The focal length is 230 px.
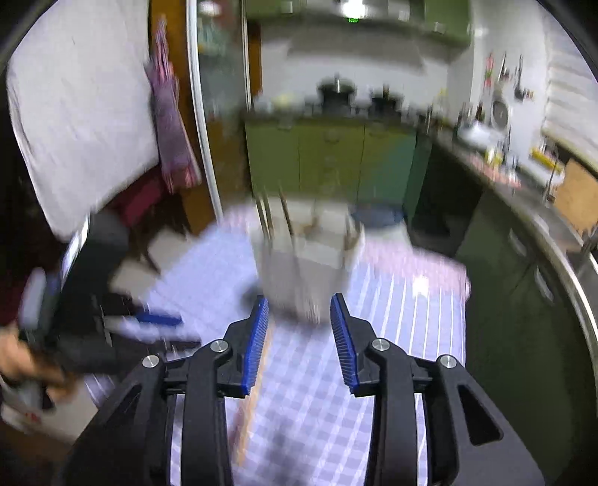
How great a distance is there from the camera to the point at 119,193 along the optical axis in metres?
0.963

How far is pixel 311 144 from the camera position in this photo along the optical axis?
1.558 metres

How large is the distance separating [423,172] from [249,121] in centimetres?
127.3

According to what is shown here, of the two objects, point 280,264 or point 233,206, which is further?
point 233,206

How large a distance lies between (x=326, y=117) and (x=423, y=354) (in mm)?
1540

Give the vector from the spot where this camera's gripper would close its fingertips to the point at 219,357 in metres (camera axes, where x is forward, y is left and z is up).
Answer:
(-0.059, 0.028, -0.001)

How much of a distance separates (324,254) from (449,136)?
1.591 m

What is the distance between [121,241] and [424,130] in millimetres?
1690

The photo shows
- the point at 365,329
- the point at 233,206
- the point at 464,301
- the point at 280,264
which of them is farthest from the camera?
the point at 233,206

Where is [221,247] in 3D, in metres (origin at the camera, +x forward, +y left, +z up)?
(0.493, 0.166, -0.001)

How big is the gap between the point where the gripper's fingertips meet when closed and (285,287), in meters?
0.205

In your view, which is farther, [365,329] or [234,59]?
[234,59]

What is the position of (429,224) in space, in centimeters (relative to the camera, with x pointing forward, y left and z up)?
(125.1, -82.2, 13.8)

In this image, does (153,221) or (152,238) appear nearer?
(153,221)

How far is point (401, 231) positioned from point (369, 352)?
1.824 meters

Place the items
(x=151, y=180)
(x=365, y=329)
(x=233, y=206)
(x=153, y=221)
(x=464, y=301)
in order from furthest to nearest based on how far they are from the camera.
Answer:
(x=233, y=206) > (x=153, y=221) > (x=151, y=180) > (x=464, y=301) > (x=365, y=329)

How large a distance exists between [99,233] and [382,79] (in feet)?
7.260

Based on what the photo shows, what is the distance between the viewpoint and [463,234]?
33.95 inches

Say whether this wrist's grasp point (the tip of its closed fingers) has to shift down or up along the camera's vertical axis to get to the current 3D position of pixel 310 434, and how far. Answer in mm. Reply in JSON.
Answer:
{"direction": "down", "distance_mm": 202}

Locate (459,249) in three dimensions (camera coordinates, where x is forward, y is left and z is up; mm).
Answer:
(897, -770, -14)

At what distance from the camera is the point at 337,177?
171.6 cm

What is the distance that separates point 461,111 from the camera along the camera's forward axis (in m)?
1.203

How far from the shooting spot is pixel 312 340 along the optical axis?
328 mm

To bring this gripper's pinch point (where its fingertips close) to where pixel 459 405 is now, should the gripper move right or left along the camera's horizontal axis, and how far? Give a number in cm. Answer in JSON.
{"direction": "right", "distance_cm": 5.0}

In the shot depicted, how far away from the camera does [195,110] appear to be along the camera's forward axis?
3.039 ft

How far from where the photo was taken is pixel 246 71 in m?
1.379

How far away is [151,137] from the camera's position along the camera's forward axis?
3.233 feet
